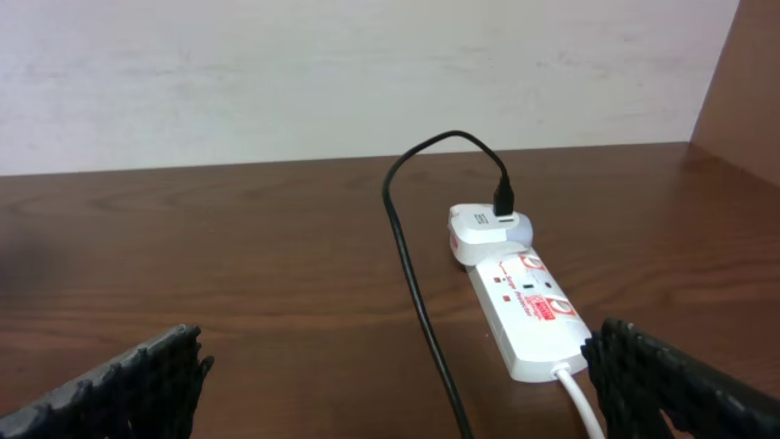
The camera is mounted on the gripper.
Which way should I jog the tool to line it up with the glossy white socket at (524, 304), left or right?
Answer: right
How much more forward travel do the fingers need to be level with the glossy white socket at (524, 304)?
Answer: 176 millimetres
